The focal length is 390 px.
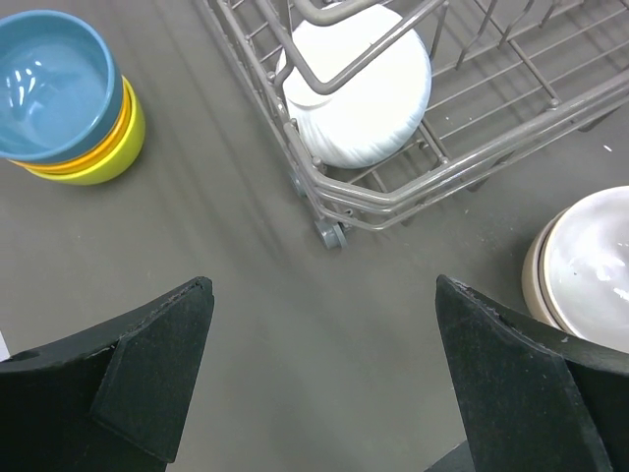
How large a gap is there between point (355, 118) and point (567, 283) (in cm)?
20.0

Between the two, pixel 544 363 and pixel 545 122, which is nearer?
pixel 544 363

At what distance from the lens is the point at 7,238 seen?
36.0cm

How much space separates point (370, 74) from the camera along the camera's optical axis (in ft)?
0.786

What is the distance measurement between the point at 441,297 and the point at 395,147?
0.509ft

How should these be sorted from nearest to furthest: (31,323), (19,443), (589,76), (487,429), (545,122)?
(19,443) < (487,429) < (545,122) < (31,323) < (589,76)

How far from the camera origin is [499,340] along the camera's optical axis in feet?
0.308

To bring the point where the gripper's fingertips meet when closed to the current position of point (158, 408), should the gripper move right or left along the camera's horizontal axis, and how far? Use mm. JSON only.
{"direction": "left", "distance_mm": 45}

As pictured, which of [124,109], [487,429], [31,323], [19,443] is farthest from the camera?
[31,323]

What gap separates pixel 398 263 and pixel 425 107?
0.129 metres

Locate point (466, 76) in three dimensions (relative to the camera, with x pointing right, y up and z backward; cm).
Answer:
(14.2, 15.5, -36.8)

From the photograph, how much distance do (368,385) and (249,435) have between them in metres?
0.102

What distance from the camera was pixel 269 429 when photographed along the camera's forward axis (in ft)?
0.991

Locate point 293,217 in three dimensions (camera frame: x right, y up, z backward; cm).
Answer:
(-2.4, 1.7, -34.5)

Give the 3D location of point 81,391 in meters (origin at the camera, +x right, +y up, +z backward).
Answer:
(-0.045, -0.029, -0.071)

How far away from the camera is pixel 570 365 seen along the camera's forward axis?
0.068 m

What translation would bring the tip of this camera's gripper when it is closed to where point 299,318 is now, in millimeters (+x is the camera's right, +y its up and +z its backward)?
(-18, -49, -173)

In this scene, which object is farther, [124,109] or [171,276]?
[171,276]

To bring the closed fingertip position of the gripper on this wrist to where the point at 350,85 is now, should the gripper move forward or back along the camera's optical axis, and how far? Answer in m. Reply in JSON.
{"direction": "forward", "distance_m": 0.090}

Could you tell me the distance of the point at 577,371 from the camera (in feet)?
0.214

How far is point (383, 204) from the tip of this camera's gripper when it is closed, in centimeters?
5.6

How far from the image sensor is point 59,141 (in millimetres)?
304

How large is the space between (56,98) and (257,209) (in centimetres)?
18.5

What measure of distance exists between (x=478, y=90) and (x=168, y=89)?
30.6 cm

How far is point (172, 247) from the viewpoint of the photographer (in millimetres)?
345

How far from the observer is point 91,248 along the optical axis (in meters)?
0.351
